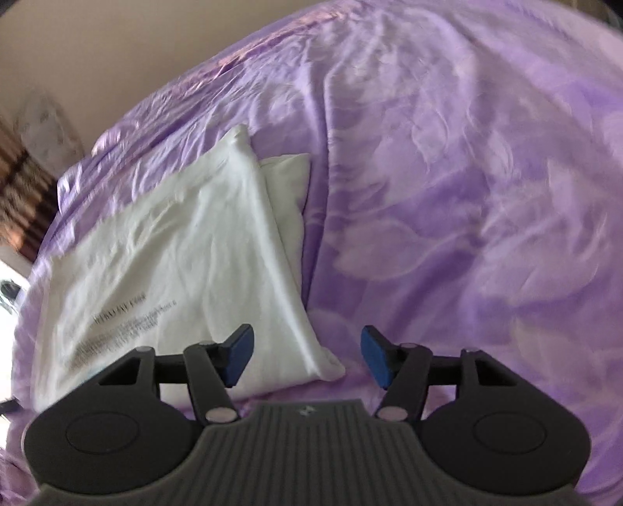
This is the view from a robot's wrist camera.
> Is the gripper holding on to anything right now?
No, its jaws are open and there is nothing between them.
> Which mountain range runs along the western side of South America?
The Andes
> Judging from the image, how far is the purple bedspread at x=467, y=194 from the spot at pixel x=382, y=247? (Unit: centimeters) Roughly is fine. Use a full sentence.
In the real scene, the purple bedspread at x=467, y=194 and the spot at pixel x=382, y=247 are separated by 8 centimeters, point to point.
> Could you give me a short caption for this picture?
A black robotic gripper hovers near a folded white cloth on a shiny purple bedspread.
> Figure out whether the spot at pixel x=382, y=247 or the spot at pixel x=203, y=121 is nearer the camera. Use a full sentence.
From the camera's viewpoint, the closer of the spot at pixel x=203, y=121 and the spot at pixel x=382, y=247 is the spot at pixel x=382, y=247.
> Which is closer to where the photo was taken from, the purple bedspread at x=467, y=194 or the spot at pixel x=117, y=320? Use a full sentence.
Looking at the purple bedspread at x=467, y=194 and the spot at pixel x=117, y=320, the camera sits closer to the purple bedspread at x=467, y=194.
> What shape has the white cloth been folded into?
Roughly a rectangle
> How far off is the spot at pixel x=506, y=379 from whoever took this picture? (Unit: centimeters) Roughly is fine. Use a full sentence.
The spot at pixel x=506, y=379 is at a depth of 6 centimeters.
